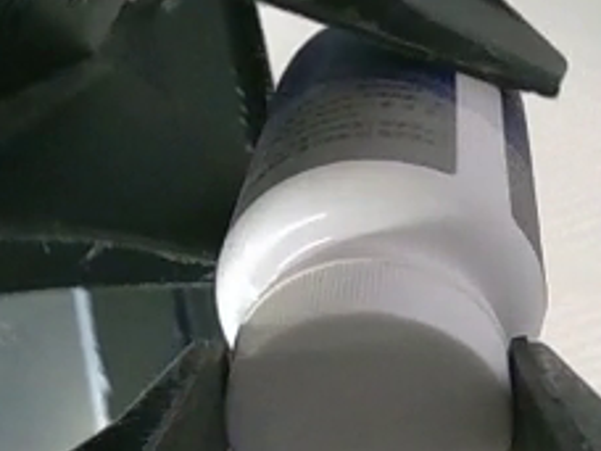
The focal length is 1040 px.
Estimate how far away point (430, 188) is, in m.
0.14
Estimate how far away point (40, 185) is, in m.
0.17
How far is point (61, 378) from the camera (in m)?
0.54
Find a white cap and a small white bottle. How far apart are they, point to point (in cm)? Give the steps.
White cap: at (367, 404), depth ≈ 13.2 cm
Small white bottle: at (380, 280), depth ≈ 13.1 cm
Offset in the image plane ≈ 1.6 cm
Depth offset = 13.2 − 13.1 = 0.1 cm
Total distance = √(offset in the image plane² + depth offset²) = √(1.6² + 0.1²) = 1.6 cm
